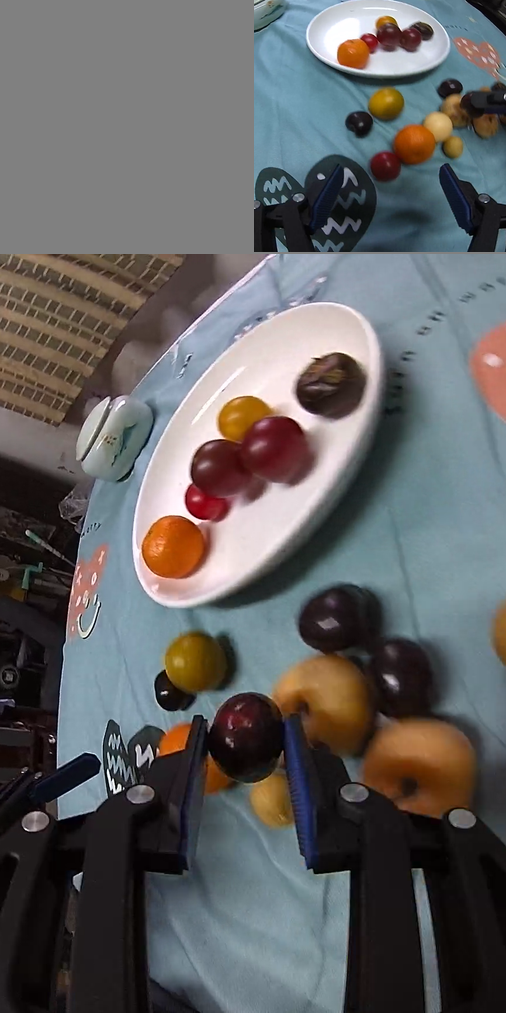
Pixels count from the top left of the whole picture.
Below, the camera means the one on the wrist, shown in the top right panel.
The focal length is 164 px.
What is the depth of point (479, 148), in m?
0.208
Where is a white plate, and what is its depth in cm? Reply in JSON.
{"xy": [327, 31], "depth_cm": 25.5}
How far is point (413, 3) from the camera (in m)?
0.384
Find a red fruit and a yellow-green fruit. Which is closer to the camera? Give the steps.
Red fruit: at (385, 165), depth ≈ 15.6 cm
Yellow-green fruit: at (386, 103), depth ≈ 17.9 cm
Compare the depths: 15.6 < 17.9
Answer: red fruit
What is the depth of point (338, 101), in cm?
20.1
